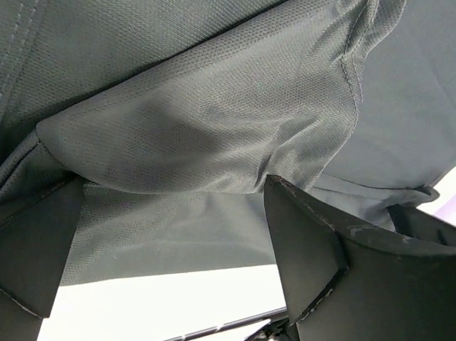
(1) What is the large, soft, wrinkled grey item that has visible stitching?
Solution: It is a piece of grey fabric, apparently a garment.
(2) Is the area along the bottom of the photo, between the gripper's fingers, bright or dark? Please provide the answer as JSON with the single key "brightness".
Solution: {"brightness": "bright"}
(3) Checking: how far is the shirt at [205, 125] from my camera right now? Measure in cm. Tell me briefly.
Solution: Along the camera's viewing axis, the shirt at [205, 125] is 15.7 centimeters out.
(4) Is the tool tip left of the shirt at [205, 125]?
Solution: yes
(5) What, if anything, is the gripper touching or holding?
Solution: Folded grey fabric
